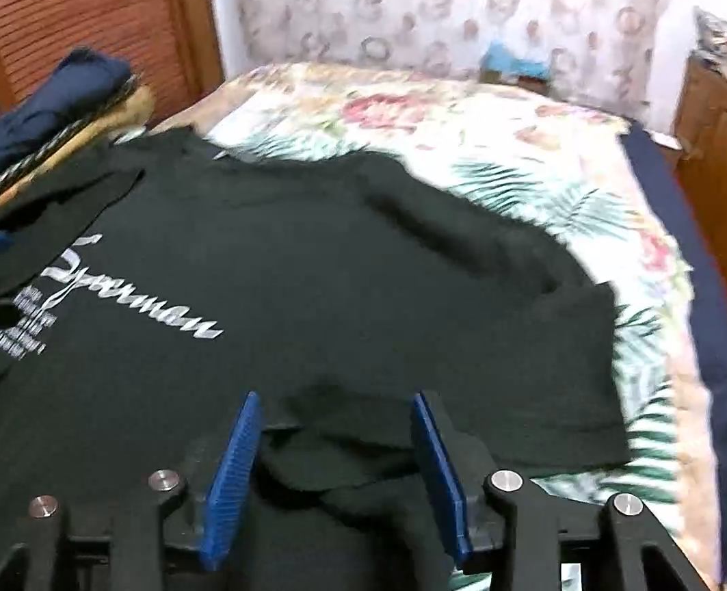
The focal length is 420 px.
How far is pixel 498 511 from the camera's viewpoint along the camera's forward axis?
2.81 inches

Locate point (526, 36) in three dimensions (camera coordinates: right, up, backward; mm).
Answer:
(761, 1168, -1593)

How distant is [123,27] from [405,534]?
1.343 meters

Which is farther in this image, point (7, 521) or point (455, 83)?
point (455, 83)

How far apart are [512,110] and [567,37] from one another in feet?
2.915

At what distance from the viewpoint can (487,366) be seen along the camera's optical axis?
19.3 centimetres

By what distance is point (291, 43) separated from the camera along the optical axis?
1.956 m

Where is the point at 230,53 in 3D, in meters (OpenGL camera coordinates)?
(-0.706, 1.331, -2.003)

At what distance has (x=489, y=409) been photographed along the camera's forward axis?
17.7cm

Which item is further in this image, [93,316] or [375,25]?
[375,25]

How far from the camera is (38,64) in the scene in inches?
27.28

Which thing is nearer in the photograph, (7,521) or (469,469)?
(469,469)

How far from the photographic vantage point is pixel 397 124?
41.15 inches

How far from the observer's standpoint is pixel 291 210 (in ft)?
0.937

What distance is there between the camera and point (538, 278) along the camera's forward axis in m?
0.230

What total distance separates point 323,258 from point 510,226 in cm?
11.8

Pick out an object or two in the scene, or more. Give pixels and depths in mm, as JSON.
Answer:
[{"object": "shirt", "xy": [311, 272], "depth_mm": 243}]

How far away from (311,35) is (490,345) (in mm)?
2187
